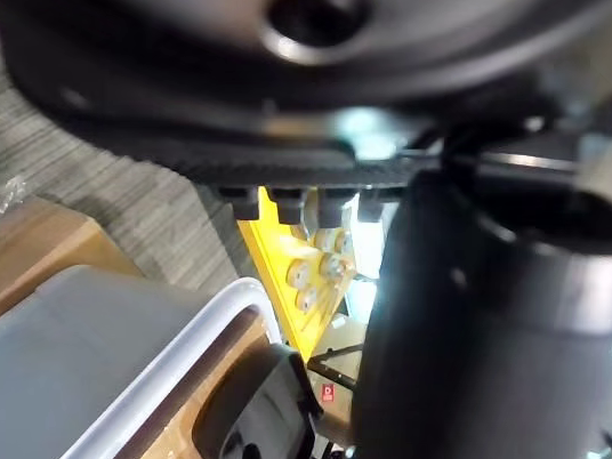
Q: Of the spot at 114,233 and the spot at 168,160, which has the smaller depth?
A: The spot at 168,160.
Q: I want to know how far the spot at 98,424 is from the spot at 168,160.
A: 31.9 cm.
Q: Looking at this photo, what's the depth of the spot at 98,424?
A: 28.3 cm.
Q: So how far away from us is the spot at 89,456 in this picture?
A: 26.7 cm.
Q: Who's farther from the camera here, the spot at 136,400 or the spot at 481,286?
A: The spot at 136,400.
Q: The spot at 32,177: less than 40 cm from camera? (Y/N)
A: N.
